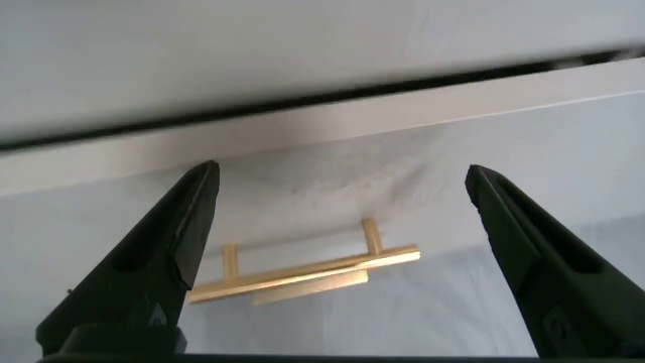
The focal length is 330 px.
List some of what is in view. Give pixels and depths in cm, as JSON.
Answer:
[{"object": "gold bar handle", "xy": [307, 272], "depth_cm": 23.7}]

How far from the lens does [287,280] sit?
238 millimetres
